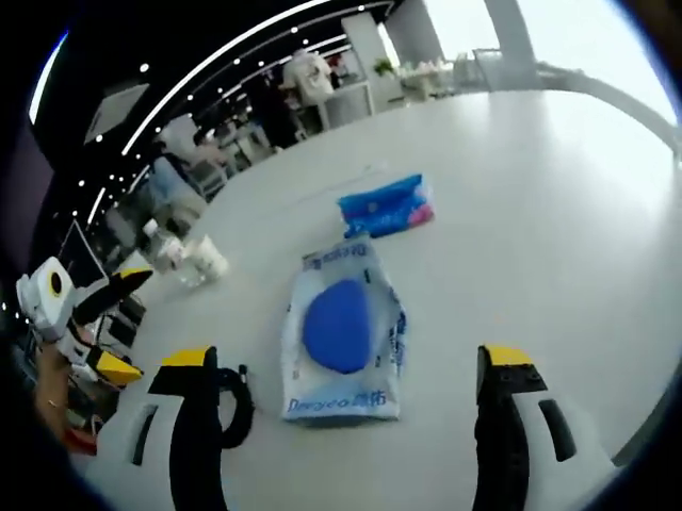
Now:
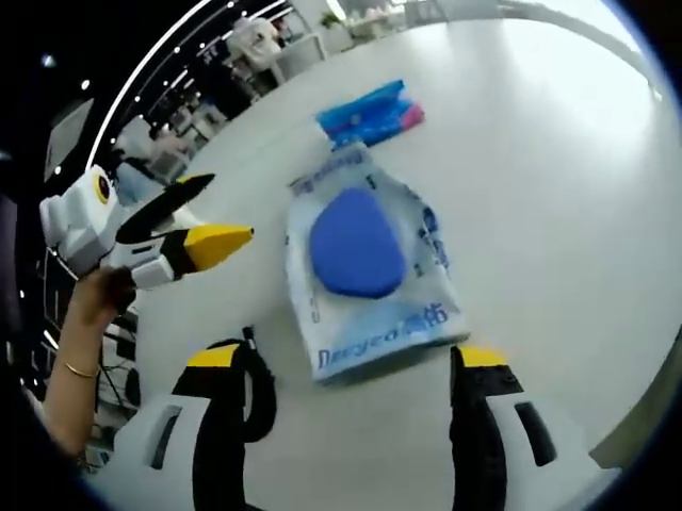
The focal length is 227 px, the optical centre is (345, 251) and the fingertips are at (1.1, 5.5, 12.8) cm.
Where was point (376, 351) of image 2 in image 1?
[328, 411]
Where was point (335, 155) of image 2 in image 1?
[344, 243]
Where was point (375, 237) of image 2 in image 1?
[354, 327]
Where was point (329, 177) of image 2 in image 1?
[335, 262]
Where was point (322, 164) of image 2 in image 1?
[332, 248]
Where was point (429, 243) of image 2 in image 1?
[393, 343]
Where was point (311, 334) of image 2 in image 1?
[289, 386]
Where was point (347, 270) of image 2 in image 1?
[327, 347]
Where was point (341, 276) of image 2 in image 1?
[321, 350]
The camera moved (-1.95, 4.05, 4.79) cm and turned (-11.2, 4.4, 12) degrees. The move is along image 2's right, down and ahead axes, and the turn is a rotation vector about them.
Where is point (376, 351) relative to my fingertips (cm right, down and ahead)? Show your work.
In image 1: (328, 411)
Lens distortion: large, but it mostly cancels out here
Corrected for the turn = (328, 411) rotated by (11.2, -4.4, -12) degrees = (339, 354)
Disparity in x = 339 - 376 = -37 px
Pixels from centre = 339 - 345 = -6 px
Depth = (focal length * move right - pixels from centre * move ahead) / disparity = (227 * (-1.95) - (-6) * 4.79) / (-37) = (-442.65 - (-28.74)) / (-37) = -413.91 / (-37) = 11.2 cm
Right of the camera ~ 1.6 cm
Down from the camera ~ 5.4 cm
Offset = (right, down, depth) - fingertips = (1.6, 5.4, 11.2) - (1.1, 5.5, 12.8) = (0.5, -0.1, -1.6) cm
If I closed now, would that point be between the fingertips? yes
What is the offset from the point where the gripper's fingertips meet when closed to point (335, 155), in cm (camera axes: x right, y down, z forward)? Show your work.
In image 1: (344, 243)
Lens distortion: too large to triangulate
Depth by eye ~ 22.6 cm
Right of the camera ~ -1.1 cm
Down from the camera ~ -10.1 cm
Offset = (right, down, depth) - fingertips = (-1.1, -10.1, 22.6) - (1.1, 5.5, 12.8) = (-2.2, -15.6, 9.8) cm
If I closed now, would that point be between the fingertips? no
